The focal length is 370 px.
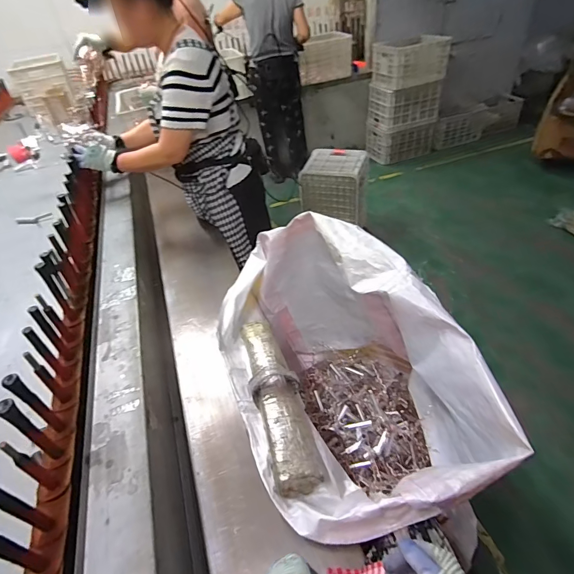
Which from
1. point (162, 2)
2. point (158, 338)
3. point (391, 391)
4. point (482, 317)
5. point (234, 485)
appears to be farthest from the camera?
point (482, 317)

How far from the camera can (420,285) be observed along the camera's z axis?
75.3 cm

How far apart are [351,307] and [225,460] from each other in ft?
2.070

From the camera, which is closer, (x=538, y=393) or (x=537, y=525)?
(x=537, y=525)

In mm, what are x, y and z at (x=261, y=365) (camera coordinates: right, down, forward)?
(-58, 180, 850)

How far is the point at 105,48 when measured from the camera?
1587mm

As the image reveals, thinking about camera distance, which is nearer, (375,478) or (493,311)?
(375,478)

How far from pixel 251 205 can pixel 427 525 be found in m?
1.133

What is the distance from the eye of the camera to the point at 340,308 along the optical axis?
121.6 cm

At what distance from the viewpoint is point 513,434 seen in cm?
58.7

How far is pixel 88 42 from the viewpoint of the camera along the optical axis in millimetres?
1572

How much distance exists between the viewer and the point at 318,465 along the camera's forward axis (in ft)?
2.182

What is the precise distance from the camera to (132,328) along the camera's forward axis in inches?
31.39

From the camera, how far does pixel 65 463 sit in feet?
1.812

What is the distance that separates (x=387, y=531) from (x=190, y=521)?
13.38 inches

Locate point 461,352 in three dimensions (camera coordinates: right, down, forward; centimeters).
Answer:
(32.0, 11.9, 67.8)

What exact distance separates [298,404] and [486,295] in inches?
59.65

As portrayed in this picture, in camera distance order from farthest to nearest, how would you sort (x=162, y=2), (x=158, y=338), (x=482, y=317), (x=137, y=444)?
(x=482, y=317)
(x=162, y=2)
(x=158, y=338)
(x=137, y=444)

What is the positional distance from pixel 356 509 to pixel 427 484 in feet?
0.387

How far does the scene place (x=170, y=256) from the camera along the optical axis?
49.26 inches

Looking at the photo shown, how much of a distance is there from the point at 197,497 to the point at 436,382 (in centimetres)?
51.8

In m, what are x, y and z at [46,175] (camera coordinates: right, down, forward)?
(-0.971, -0.450, 1.495)

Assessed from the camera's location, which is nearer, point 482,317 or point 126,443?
point 126,443
